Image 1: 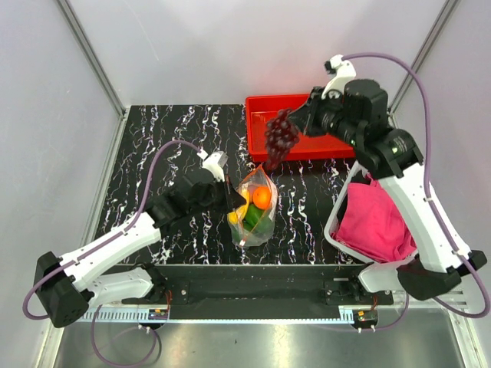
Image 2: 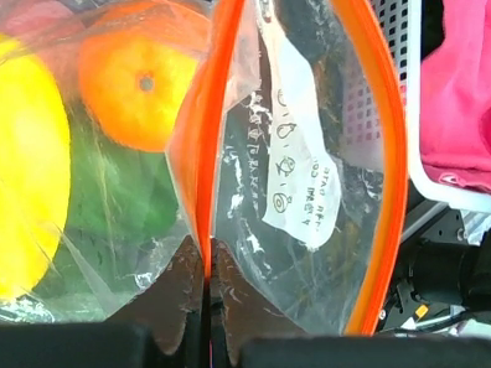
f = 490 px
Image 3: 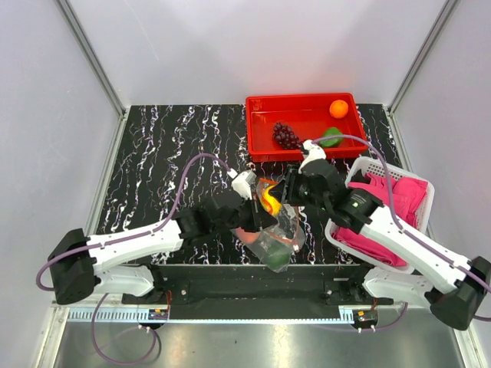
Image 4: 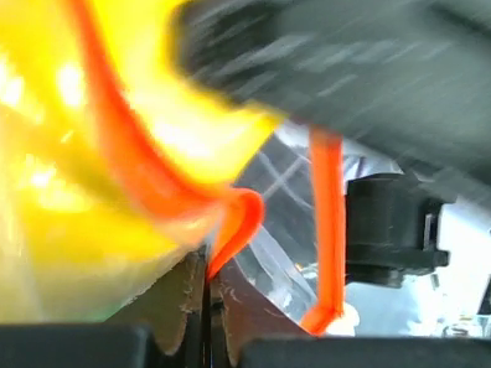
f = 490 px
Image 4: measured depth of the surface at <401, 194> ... 15 inches
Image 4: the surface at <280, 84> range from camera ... 3 inches
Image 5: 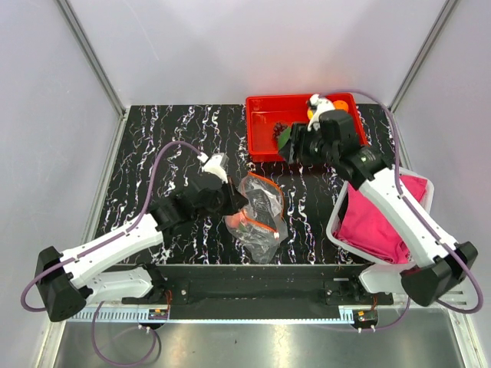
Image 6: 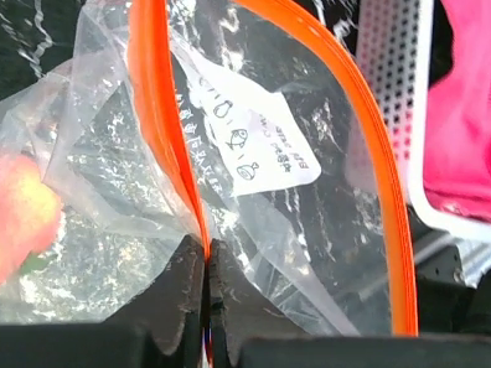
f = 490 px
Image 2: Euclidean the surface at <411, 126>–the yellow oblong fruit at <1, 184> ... 11 inches
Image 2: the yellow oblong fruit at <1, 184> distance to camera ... 8 inches
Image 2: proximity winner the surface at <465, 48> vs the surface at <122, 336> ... the surface at <122, 336>
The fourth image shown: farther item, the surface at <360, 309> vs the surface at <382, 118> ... the surface at <360, 309>
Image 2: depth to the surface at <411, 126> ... 14 inches
